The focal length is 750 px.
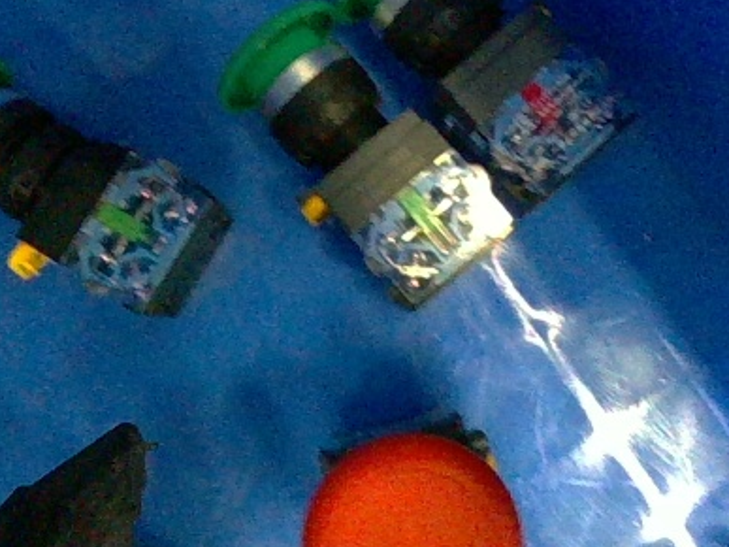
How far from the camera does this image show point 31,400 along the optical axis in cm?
20.4

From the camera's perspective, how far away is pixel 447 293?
0.204 metres

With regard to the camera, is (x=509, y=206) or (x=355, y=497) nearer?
(x=355, y=497)

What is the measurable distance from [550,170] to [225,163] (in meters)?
0.089

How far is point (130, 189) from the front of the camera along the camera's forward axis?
0.597ft

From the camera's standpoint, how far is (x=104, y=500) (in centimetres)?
8.5

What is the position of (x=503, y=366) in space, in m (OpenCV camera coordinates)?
(0.038, 0.025, 0.201)

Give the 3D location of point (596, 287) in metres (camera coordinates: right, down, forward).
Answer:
(0.063, 0.004, 0.203)

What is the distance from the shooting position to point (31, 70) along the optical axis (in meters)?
0.216

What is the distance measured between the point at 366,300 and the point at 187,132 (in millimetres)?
69

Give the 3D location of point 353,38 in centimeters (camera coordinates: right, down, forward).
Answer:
(-0.3, -6.5, 21.2)

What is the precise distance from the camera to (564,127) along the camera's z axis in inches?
7.05

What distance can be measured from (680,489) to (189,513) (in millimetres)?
131

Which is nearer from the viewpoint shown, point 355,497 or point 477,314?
point 355,497

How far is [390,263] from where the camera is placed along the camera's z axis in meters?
0.178

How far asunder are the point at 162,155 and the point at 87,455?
134mm

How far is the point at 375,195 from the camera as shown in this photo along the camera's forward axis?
0.178 metres

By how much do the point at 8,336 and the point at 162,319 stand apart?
4.3cm

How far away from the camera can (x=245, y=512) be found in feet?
0.654

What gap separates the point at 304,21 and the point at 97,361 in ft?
0.344
